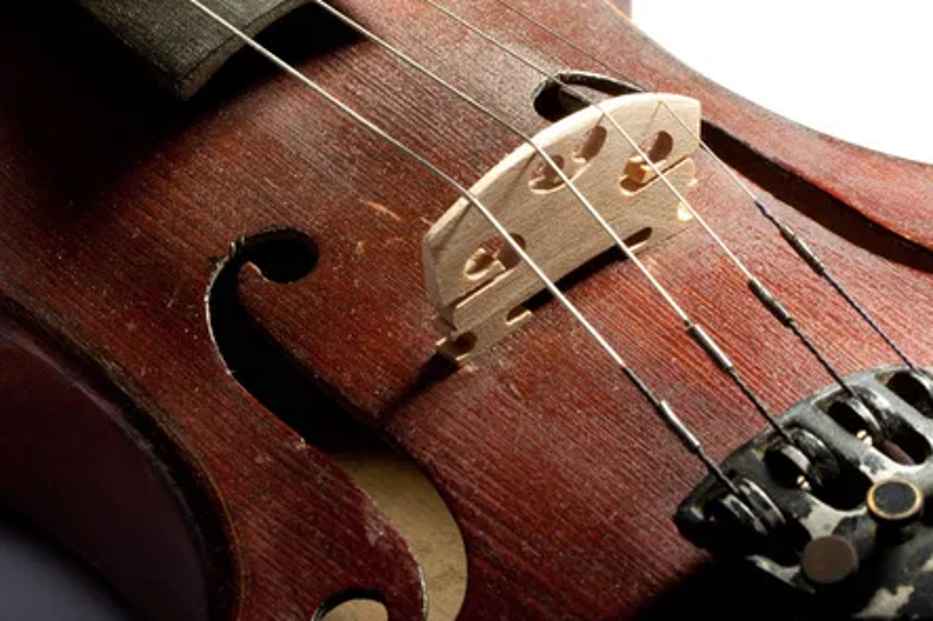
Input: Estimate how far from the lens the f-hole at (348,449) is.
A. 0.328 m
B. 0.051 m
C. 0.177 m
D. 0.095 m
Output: A
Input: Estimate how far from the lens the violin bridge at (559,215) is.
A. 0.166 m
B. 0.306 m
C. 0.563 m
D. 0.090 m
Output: B
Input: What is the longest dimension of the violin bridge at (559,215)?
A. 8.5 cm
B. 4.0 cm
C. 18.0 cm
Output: B
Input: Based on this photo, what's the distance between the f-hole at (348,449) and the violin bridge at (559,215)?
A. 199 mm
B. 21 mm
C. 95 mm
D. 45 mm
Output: D
